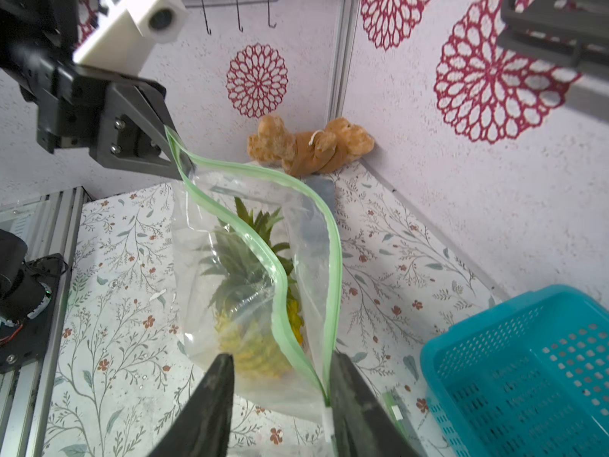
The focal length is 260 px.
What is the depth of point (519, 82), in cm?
38.1
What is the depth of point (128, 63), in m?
0.211
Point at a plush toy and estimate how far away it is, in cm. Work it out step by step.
Location: (316, 151)
Edge pixels: (247, 144), (371, 149)
Apparent size = sqrt((371 - 247)^2 + (149 - 144)^2) = 124 px
True size: about 30.9 cm
Depth = focal length * true size / apparent size = 260 * 30.9 / 124 = 64.8 cm
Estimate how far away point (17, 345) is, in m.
0.396
